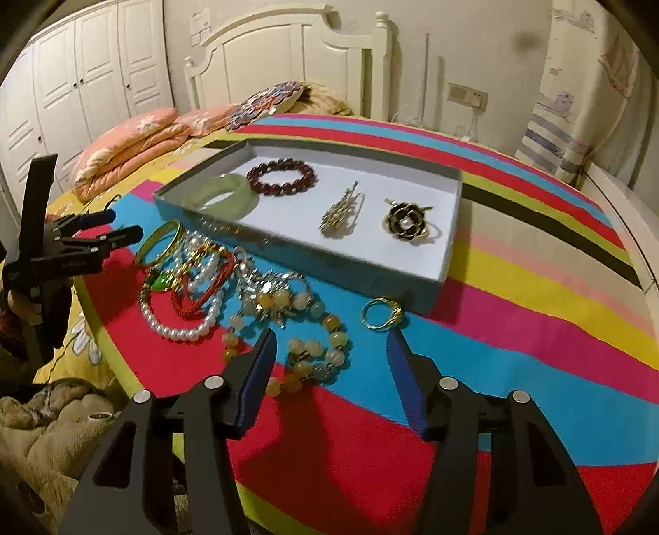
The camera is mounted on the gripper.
### Please report the distance between the lens and point (533, 221).
22 cm.

### Guess how far point (455, 307) is from the lens.
15 cm.

### Which is closer to the camera if you compare point (147, 250) and point (493, 342)?
Point (493, 342).

